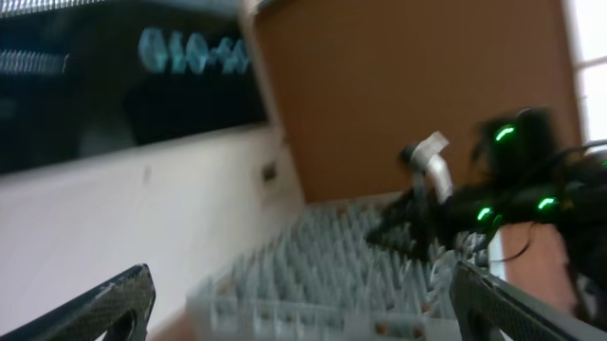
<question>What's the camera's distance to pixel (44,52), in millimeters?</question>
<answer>Pixel (44,52) sits about 607 mm away.</answer>
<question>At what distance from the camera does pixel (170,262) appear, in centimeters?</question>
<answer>That's 72.4 cm.</answer>
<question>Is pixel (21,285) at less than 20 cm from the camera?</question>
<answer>No.</answer>
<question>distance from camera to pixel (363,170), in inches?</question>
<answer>Somewhere near 40.9 in.</answer>
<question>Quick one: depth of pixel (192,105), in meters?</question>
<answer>Maybe 0.874 m.</answer>
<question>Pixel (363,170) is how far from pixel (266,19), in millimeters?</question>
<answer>Somewhere around 613 mm.</answer>
